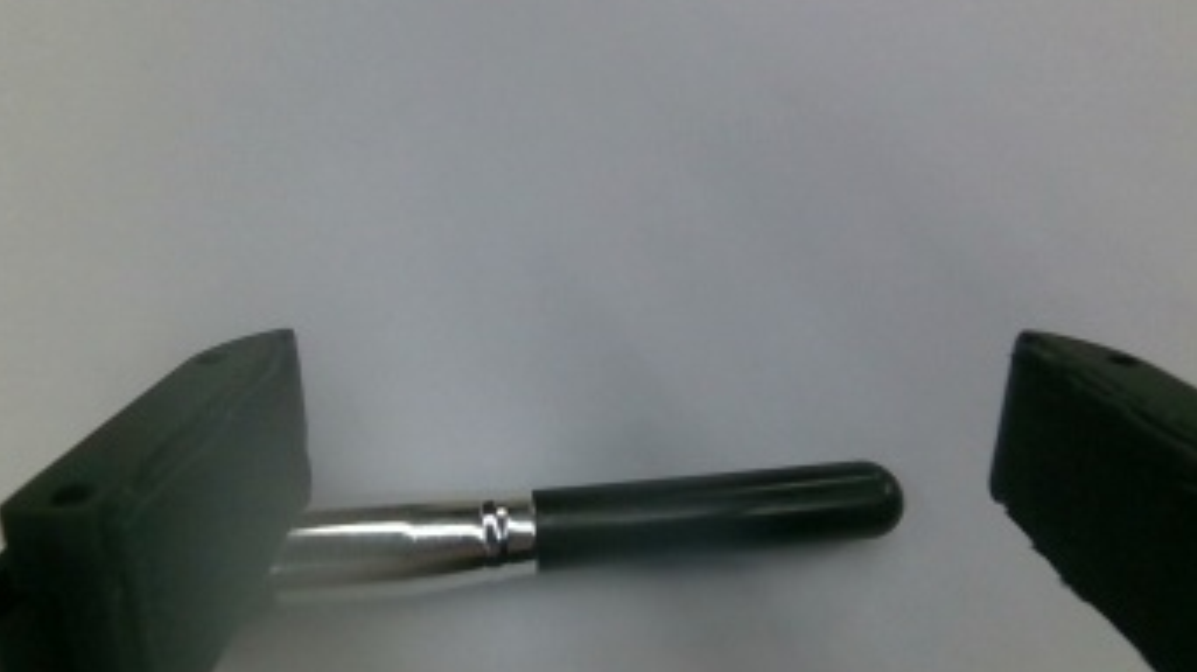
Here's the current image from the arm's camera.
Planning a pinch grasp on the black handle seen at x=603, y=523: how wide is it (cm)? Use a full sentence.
Measured across, the black handle seen at x=603, y=523 comes to 1.4 cm.
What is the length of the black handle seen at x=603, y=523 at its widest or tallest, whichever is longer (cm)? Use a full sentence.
In real life, the black handle seen at x=603, y=523 is about 7.6 cm long.
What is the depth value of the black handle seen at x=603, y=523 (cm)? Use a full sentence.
The range from the camera to the black handle seen at x=603, y=523 is 15.3 cm.
